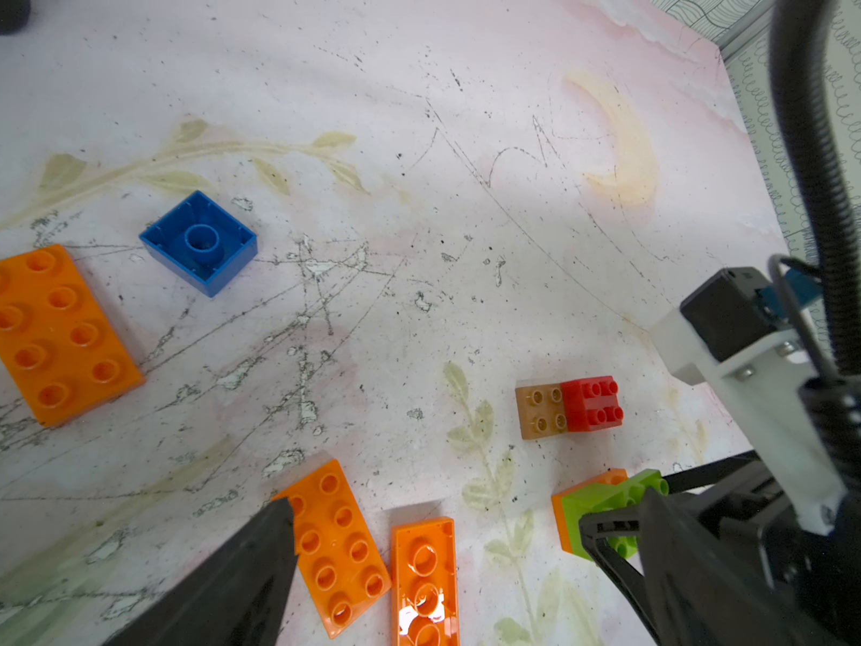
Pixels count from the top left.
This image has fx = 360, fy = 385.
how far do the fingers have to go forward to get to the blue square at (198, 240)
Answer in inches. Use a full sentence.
Depth-wise, along the approach, the blue square at (198, 240) lies in front of the fingers by 4.1 inches.
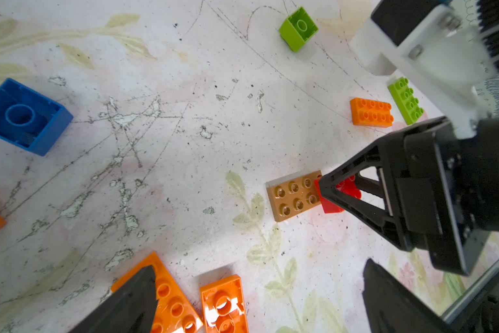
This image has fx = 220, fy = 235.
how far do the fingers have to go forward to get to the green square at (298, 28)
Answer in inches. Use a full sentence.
Depth-wise, along the approach, the green square at (298, 28) lies in front of the fingers by 8.4 inches.
